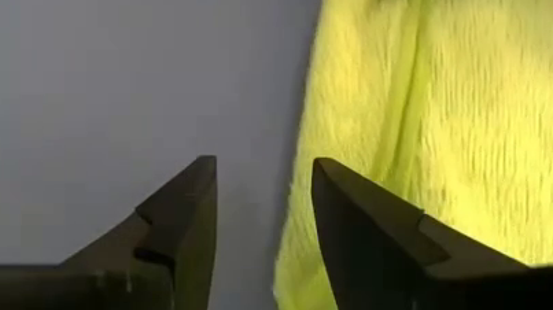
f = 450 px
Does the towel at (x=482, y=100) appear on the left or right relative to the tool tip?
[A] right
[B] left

A

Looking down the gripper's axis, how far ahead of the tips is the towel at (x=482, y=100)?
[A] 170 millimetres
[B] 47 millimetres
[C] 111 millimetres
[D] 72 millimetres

D

